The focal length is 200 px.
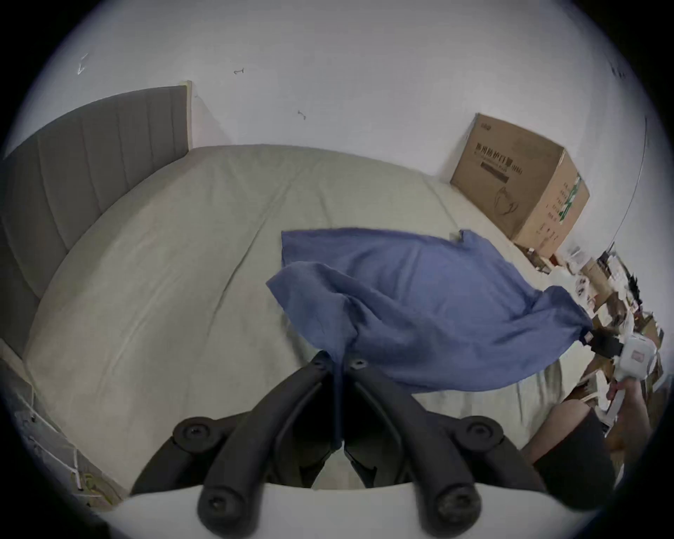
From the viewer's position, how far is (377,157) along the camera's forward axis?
945 millimetres

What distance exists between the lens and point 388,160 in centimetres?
96.4

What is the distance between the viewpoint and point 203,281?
23.8 cm

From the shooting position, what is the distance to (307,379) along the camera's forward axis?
0.254ft

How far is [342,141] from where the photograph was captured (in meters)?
0.873

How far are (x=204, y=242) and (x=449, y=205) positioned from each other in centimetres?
79.8

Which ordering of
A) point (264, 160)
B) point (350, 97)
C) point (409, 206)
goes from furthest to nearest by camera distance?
point (350, 97) → point (264, 160) → point (409, 206)

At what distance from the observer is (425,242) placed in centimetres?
38.3

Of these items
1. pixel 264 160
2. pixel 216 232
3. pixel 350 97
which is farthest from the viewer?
pixel 350 97

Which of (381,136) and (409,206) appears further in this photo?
(381,136)

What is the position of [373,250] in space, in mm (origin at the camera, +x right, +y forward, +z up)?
(61, 332, 33)

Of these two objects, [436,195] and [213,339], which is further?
[436,195]

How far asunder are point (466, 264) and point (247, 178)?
595 millimetres

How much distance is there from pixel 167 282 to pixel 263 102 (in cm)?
94.0

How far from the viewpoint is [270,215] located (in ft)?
1.224

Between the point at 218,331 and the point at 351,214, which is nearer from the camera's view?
the point at 218,331

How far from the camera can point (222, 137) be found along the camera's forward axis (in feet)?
2.495

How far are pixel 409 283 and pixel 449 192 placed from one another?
0.806m

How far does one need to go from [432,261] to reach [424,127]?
0.933 m

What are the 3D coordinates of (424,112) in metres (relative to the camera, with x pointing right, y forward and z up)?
(0.453, 0.760, 0.823)

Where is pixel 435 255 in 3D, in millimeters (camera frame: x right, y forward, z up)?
(192, 363, 30)

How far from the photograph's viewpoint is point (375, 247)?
338 millimetres

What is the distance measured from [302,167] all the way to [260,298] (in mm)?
542
